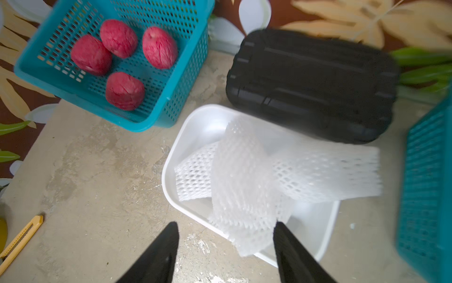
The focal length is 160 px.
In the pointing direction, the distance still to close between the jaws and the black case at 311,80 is 7.7 inches.
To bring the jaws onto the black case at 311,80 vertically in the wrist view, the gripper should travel 2.2 inches up.
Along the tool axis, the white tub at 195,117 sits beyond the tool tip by 7.7 inches.
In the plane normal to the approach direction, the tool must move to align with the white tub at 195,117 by 2.1 inches to the left and 0.0 inches up.
